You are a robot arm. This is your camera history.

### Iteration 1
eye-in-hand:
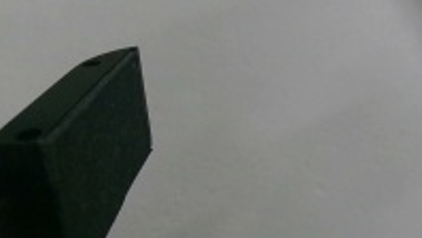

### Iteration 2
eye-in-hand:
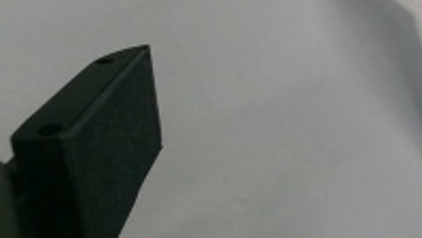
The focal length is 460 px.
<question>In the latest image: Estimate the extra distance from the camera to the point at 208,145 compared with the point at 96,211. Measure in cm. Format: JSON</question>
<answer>{"answer_cm": 9.2}</answer>
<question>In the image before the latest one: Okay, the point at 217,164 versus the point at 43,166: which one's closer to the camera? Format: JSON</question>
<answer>{"answer": "point at 43,166"}</answer>
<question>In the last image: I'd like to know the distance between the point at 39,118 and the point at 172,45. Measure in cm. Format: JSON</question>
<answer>{"answer_cm": 11.5}</answer>
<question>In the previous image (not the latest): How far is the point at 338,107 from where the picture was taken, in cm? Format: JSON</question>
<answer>{"answer_cm": 17.0}</answer>
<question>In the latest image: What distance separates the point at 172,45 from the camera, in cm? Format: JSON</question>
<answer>{"answer_cm": 19.2}</answer>
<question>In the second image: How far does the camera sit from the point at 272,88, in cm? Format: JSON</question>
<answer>{"answer_cm": 18.8}</answer>
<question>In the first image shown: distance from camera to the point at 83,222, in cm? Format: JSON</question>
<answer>{"answer_cm": 8.4}</answer>
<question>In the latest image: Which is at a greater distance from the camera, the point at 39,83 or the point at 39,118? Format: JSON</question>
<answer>{"answer": "point at 39,83"}</answer>
